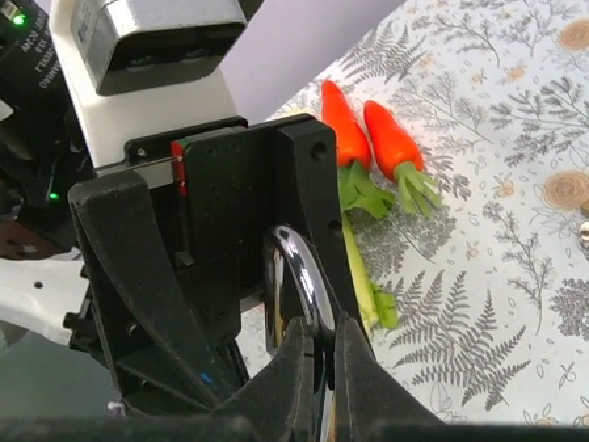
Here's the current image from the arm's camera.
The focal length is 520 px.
From the camera's viewpoint, the farther of the point at <488, 287> and the point at <21, 89> is the point at <488, 287>.
In camera coordinates, the point at <314, 20> has a depth of 71 cm.
The 3D distance between the point at <395, 85> and the point at <210, 126> comes to 45 cm.
From where the picture was taken, the point at <179, 164> is about 19 cm away.
The actual distance between the point at <514, 281> and the point at <314, 20> is close to 47 cm.
